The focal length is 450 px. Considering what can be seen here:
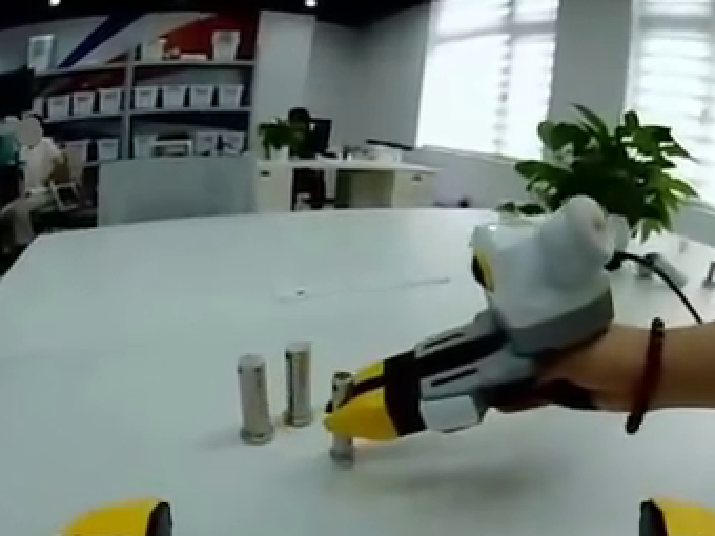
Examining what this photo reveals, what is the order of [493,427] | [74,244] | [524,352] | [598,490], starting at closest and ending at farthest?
1. [524,352]
2. [598,490]
3. [493,427]
4. [74,244]

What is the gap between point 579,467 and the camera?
284mm

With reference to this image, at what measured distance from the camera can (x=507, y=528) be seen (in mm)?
230

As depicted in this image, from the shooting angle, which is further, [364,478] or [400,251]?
[400,251]

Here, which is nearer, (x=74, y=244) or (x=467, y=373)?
(x=467, y=373)

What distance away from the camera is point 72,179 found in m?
3.617

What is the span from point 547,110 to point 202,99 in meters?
3.763

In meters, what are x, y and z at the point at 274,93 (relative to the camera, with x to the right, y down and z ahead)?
(-1.037, -2.139, 5.092)

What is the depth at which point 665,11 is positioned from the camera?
1940 millimetres

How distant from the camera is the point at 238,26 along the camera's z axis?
15.859ft

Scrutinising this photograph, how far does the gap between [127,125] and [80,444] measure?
5.148 m

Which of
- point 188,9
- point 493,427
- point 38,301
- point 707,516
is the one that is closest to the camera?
point 707,516

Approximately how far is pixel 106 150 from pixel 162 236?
4555 millimetres

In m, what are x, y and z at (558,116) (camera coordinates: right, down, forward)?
(1.398, -1.116, 2.820)

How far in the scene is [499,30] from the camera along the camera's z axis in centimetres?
335.5

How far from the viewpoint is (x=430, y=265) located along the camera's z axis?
776 mm

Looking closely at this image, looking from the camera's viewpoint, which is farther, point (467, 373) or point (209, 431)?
point (209, 431)

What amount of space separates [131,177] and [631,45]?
2845 millimetres

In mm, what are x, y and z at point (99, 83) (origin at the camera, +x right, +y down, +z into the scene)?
(-3040, -2220, 4262)

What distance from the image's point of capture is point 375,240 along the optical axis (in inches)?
36.86

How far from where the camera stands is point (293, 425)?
1.077 ft

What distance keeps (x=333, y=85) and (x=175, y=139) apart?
213.2 centimetres

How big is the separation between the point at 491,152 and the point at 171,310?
11.449 ft
